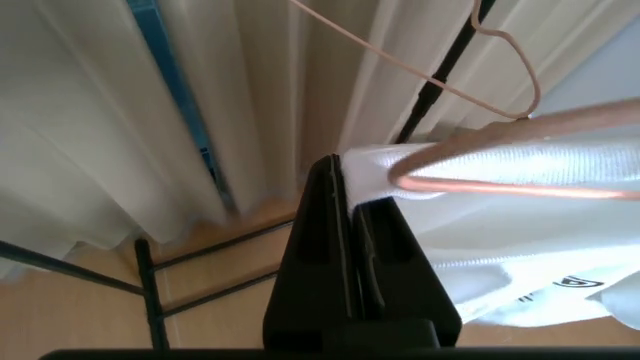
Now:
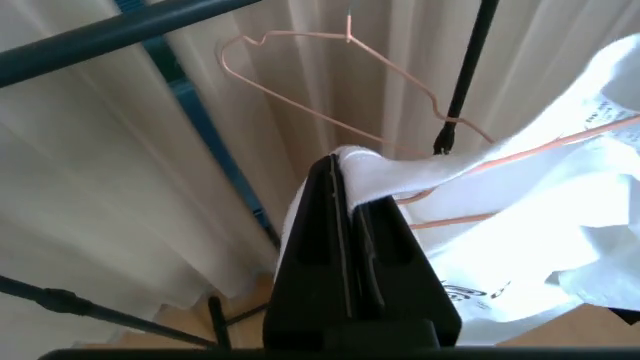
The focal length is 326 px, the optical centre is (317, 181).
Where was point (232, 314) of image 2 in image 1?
[161, 259]
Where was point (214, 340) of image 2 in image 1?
[139, 285]
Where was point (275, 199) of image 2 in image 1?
[229, 139]
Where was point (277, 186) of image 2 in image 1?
[233, 124]
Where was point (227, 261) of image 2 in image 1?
[162, 203]
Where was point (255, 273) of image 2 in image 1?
[193, 220]
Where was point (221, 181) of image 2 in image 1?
[167, 105]
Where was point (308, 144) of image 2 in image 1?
[277, 80]
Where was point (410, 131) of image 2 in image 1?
[388, 89]
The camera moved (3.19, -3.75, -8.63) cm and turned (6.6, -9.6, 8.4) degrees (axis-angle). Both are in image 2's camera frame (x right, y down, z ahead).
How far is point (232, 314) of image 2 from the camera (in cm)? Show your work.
In image 1: (161, 259)
Lens distortion: small
Corrected for the turn = (161, 259) rotated by (-6.6, 9.6, -8.4) degrees = (234, 312)
Parallax in x = 234 - 232 = 2 px, too small to triangulate
Depth ≈ 130.9 cm
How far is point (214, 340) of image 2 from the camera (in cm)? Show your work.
In image 1: (139, 285)
Lens distortion: small
Corrected for the turn = (139, 285) rotated by (-6.6, 9.6, -8.4) degrees = (217, 340)
Parallax in x = 217 - 214 = 3 px, too small to triangulate
Depth ≈ 126.4 cm
